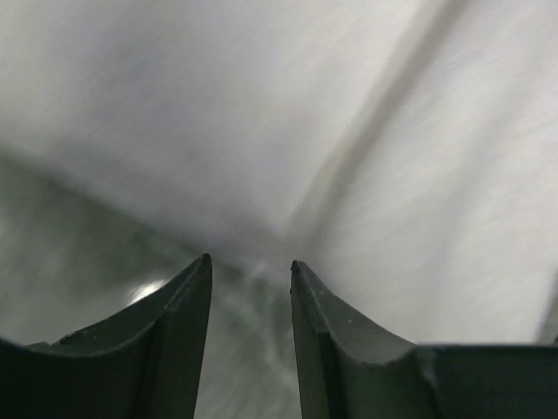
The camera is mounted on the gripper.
Depth reading at the spot at pixel (45, 243)?
Answer: Around 136 millimeters
Measured from the camera, is the spot at pixel (102, 212) farther than the spot at pixel (234, 315)? Return a boolean.
Answer: False
Could you estimate how far the spot at pixel (541, 246) is from the camera?
Answer: Around 254 millimeters
I want to know how far the spot at pixel (132, 95) is from the spot at pixel (45, 243).
Answer: Around 62 millimeters
From this vantage point, how far off is the spot at pixel (420, 260)?
Answer: Around 214 millimeters
Need depth of the spot at pixel (132, 95) from the camera.
Answer: Around 134 millimeters
Let me know the depth of the spot at pixel (173, 220).
Answer: Around 153 millimeters
